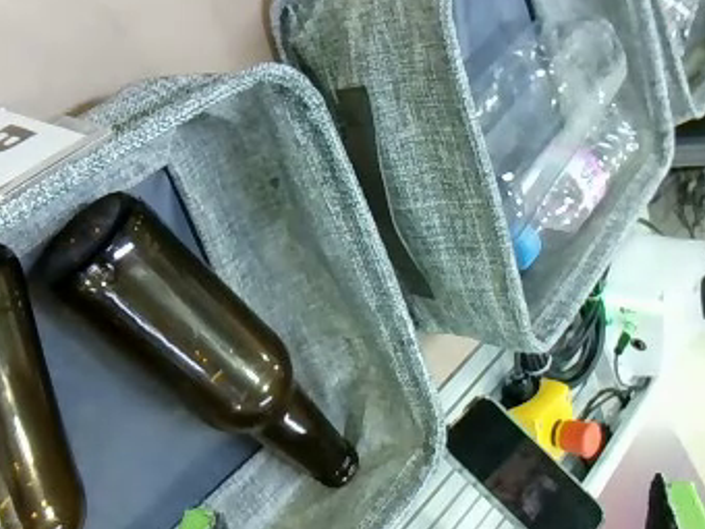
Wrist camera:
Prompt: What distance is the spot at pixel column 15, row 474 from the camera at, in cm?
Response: 25.1

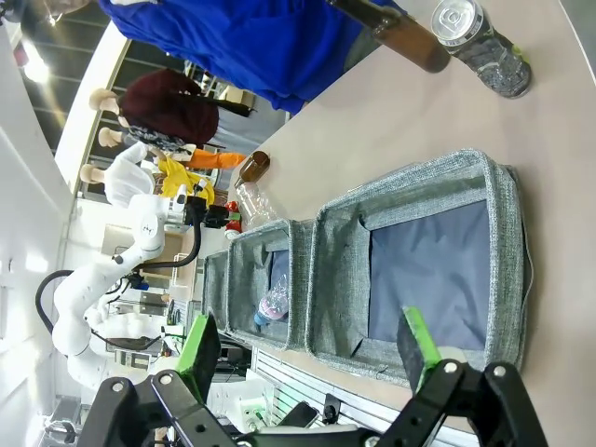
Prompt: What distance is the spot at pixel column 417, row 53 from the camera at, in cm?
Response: 39.6

